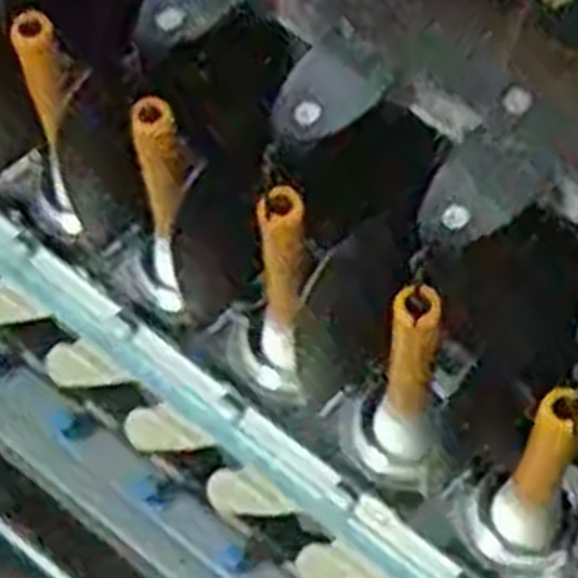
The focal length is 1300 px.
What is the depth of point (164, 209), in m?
0.587
